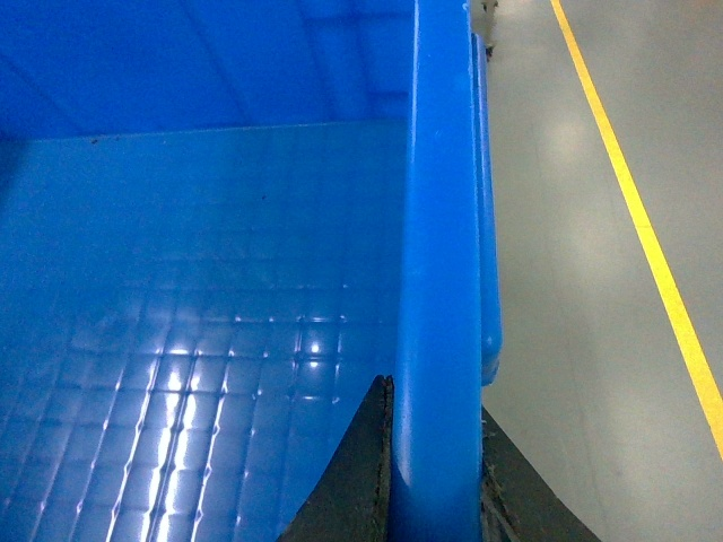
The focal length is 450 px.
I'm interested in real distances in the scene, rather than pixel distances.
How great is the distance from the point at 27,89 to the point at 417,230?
1.095ft

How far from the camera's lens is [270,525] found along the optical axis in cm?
22.0

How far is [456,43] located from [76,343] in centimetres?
27.9

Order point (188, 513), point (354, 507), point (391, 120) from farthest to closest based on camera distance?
1. point (391, 120)
2. point (188, 513)
3. point (354, 507)

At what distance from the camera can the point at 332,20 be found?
0.774ft

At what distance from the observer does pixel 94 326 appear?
281 millimetres

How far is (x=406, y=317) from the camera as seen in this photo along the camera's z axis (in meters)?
0.087

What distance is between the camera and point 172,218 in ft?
1.006

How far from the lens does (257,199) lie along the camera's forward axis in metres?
0.301

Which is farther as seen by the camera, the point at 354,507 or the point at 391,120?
the point at 391,120

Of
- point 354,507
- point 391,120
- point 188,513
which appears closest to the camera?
point 354,507

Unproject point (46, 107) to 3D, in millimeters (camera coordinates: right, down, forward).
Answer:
(-225, -119, 316)

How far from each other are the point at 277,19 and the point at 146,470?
0.811 feet

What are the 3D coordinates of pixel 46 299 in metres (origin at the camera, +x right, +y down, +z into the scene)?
(-0.209, 0.014, 0.294)

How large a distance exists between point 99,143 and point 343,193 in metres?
0.197

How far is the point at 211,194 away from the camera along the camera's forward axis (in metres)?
0.308

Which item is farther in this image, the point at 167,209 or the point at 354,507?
the point at 167,209

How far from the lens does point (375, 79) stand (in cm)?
27.2

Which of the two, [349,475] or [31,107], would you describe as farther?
[31,107]

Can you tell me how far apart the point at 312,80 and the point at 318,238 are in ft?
0.320

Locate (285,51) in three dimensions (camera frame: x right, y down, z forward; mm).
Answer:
(-48, -130, 259)

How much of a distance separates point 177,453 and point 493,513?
215 mm

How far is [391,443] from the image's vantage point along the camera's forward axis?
7.7 cm
